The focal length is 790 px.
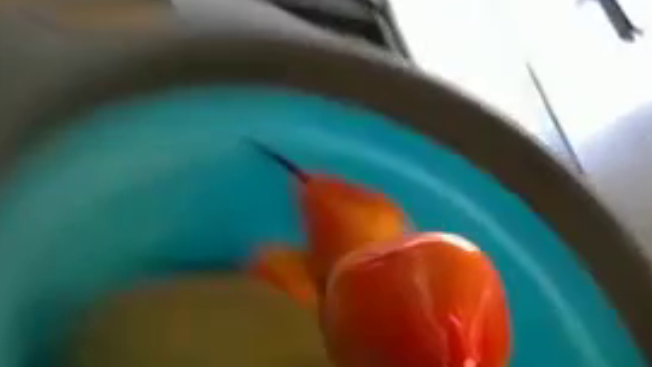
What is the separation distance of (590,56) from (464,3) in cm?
52.6

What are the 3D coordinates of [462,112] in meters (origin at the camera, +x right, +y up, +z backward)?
(0.042, 0.021, -0.239)

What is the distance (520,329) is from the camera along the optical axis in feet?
0.76

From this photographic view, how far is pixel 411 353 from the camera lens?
114 mm

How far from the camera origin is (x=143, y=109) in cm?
20.3

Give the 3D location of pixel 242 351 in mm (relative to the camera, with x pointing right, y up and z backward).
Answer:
(-19, -39, -182)

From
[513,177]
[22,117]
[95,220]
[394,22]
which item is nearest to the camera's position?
[22,117]

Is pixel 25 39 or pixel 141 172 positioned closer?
pixel 25 39

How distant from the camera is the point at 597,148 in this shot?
2417 millimetres

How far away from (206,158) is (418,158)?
6.3 cm

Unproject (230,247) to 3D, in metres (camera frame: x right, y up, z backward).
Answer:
(-0.027, -0.019, -0.229)

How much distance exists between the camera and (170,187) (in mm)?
213

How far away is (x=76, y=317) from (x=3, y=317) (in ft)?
0.08

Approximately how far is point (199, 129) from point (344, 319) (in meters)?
0.11

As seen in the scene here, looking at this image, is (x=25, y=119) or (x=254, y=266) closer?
(x=25, y=119)

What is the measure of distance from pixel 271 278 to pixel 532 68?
2.49 meters

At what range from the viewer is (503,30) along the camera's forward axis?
265.8 cm

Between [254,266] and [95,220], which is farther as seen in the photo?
[254,266]

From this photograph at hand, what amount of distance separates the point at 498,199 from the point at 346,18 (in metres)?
0.42

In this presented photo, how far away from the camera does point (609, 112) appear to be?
102.54 inches

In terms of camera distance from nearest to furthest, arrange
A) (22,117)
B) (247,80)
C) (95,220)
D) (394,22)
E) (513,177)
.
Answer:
(22,117) < (95,220) < (247,80) < (513,177) < (394,22)

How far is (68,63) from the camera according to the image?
0.18 meters

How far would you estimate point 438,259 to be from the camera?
122 mm
